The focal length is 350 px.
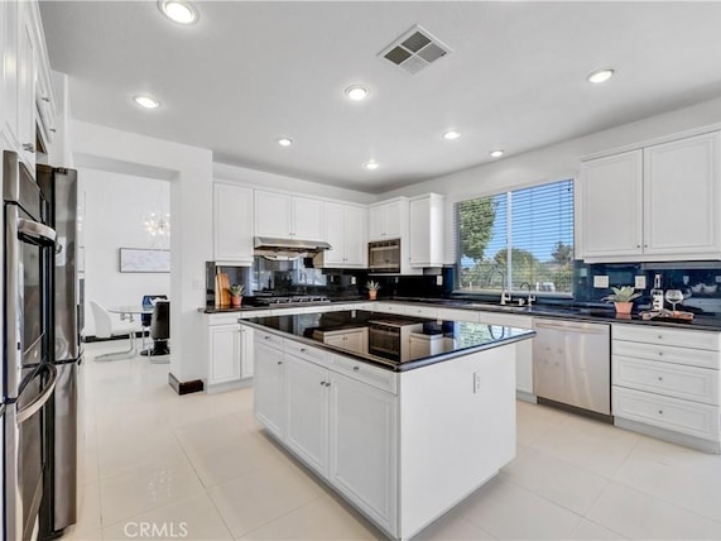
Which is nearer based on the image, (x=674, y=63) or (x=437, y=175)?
(x=674, y=63)

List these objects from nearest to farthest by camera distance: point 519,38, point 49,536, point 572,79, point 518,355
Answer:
point 49,536 < point 519,38 < point 572,79 < point 518,355

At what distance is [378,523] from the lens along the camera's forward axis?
1649mm

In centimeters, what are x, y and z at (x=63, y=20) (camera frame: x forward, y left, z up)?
(187, 164, 138)

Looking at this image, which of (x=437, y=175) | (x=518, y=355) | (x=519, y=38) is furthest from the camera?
(x=437, y=175)

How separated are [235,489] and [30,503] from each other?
958 mm

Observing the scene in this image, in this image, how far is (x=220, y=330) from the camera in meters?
3.65

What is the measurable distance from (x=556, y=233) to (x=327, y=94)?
2925 mm

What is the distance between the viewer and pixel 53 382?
143 centimetres

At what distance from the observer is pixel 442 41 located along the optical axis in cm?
213

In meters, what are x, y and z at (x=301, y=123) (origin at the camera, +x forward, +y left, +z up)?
(3.24, 0.56, 1.38)

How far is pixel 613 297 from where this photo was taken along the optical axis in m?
3.31

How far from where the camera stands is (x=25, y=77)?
1.47m

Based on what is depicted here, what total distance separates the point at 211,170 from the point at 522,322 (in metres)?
3.71

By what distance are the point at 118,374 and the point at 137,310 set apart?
1.16 m

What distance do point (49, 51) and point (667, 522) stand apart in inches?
172

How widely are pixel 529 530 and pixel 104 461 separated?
262 centimetres

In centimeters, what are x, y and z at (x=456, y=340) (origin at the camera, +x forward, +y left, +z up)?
(192, -52, -38)

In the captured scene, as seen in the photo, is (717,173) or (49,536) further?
(717,173)

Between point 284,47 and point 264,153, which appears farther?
point 264,153

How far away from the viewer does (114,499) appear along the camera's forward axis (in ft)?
6.29

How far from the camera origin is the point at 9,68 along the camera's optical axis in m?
1.20

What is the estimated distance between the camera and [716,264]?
2910 mm
